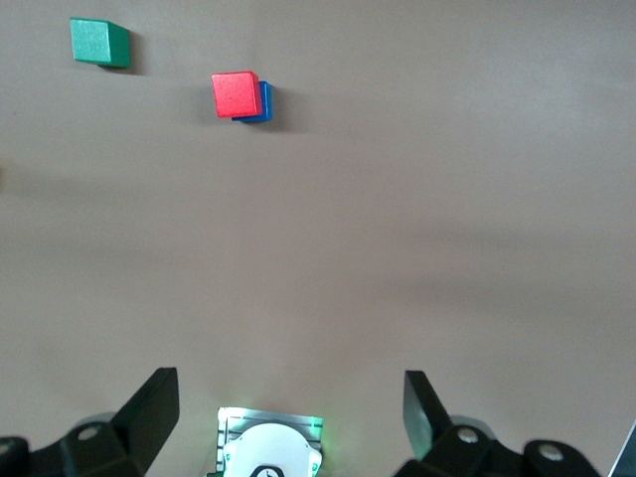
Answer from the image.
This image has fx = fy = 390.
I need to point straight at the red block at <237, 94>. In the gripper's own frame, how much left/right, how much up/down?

2.7 inches left, 6.9 inches up

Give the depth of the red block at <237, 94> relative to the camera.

14.7 inches

